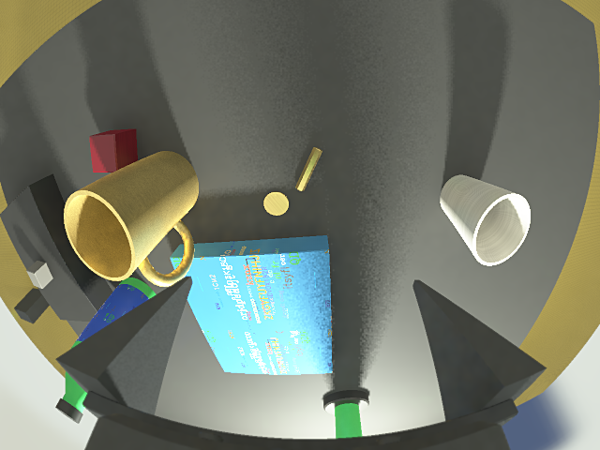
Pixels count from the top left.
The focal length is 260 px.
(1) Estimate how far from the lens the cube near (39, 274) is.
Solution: 22 centimetres
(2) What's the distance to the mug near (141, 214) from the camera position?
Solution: 14 centimetres
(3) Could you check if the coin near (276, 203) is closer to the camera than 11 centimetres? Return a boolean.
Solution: false
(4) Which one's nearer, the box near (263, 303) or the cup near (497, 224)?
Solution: the cup
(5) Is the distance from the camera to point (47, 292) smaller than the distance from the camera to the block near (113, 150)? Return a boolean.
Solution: false
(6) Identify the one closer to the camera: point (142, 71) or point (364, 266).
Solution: point (142, 71)
